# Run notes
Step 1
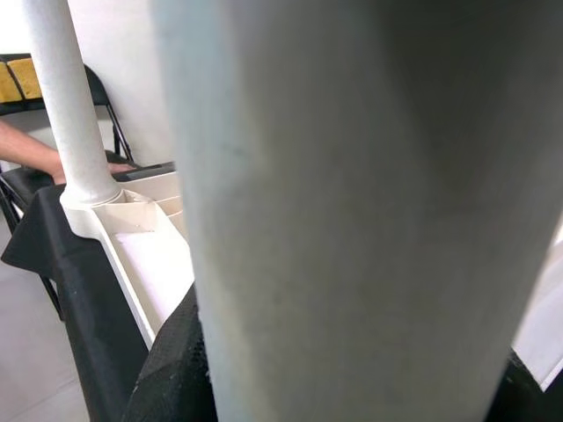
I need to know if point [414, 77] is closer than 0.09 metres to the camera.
yes
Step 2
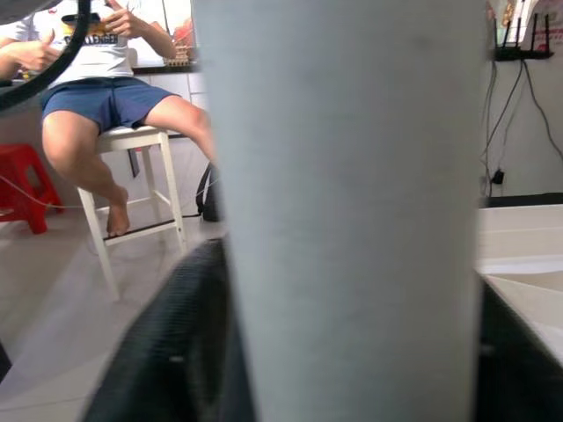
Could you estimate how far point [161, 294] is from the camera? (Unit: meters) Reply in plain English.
It's about 0.068 metres away.
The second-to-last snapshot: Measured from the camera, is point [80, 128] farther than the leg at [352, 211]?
yes
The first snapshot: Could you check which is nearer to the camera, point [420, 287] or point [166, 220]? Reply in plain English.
Going with point [420, 287].
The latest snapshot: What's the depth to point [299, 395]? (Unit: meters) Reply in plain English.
Around 0.059 metres.
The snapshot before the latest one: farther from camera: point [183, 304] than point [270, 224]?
yes
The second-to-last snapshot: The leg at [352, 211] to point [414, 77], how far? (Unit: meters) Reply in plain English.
That's roughly 0.018 metres.
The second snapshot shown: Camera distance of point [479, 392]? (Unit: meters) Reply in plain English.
0.062 metres, roughly.
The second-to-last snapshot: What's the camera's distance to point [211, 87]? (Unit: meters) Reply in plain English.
Roughly 0.077 metres from the viewpoint.
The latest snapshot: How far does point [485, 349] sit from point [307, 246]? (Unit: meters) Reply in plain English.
0.037 metres
